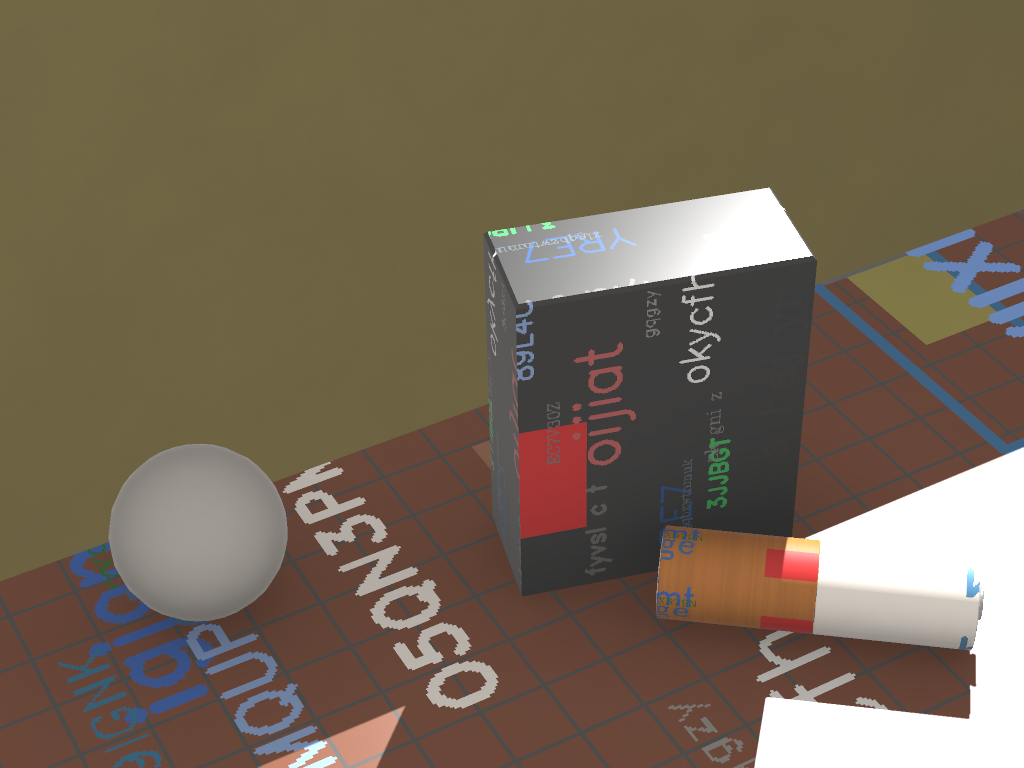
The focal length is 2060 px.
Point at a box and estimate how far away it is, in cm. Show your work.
Position in the image: (644, 381)
Edge pixels: (489, 416), (807, 366)
Size in the image = √((807 - 489)² + (416 - 366)²) = 322 px
Actual size ≈ 7.3 cm
Distance from the camera = focal length · actual size / size in the image = 2060 · 7.3 / 322 = 46.7 cm
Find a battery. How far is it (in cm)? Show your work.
Position in the image: (820, 587)
Edge pixels: (658, 571), (982, 603)
Size in the image = √((982 - 658)² + (603 - 571)²) = 326 px
Actual size ≈ 7.0 cm
Distance from the camera = focal length · actual size / size in the image = 2060 · 7.0 / 326 = 44.2 cm
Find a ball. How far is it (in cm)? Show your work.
Position in the image: (198, 532)
Edge pixels: (109, 533), (286, 533)
Size in the image = 286 - 109 = 177 px
Actual size ≈ 3.9 cm
Distance from the camera = focal length · actual size / size in the image = 2060 · 3.9 / 177 = 45.4 cm
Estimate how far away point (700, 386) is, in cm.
44.9
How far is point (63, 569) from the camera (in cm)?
48.6
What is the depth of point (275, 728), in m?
0.446
